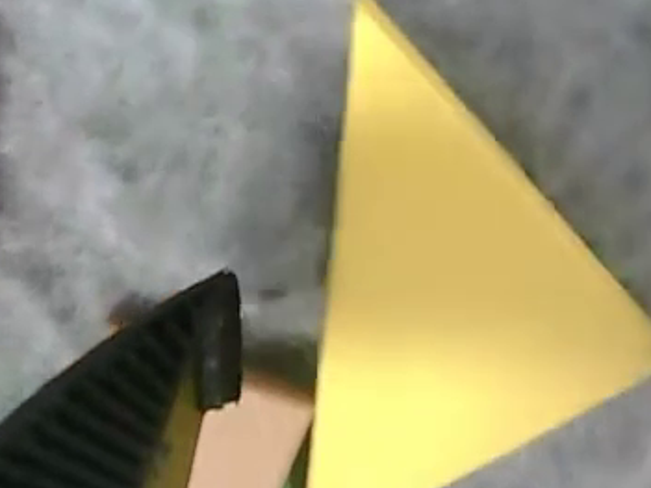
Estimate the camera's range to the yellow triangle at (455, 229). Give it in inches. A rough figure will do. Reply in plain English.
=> The distance between the lens and the yellow triangle at (455, 229) is 4 in.
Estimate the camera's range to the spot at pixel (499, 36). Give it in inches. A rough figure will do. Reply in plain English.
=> The distance between the lens and the spot at pixel (499, 36) is 4 in.
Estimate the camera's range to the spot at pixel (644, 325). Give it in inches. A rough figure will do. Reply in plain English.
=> The distance between the lens and the spot at pixel (644, 325) is 5 in.
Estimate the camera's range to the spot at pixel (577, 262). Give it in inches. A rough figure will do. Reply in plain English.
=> The distance between the lens and the spot at pixel (577, 262) is 5 in.
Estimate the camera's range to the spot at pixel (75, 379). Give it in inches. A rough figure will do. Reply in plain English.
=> The distance between the lens and the spot at pixel (75, 379) is 4 in.
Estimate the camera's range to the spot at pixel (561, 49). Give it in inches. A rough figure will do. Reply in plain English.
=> The distance between the lens and the spot at pixel (561, 49) is 4 in.
